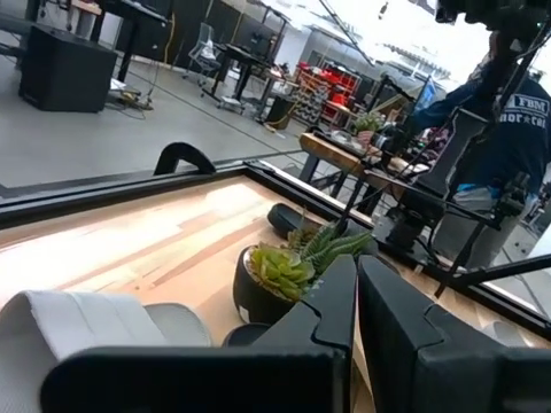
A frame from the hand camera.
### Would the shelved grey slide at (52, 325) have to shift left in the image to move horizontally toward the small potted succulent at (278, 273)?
No

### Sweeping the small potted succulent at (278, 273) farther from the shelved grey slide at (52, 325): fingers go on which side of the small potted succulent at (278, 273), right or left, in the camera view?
Left

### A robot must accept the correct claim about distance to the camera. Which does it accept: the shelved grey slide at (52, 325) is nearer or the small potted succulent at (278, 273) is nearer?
The shelved grey slide is nearer

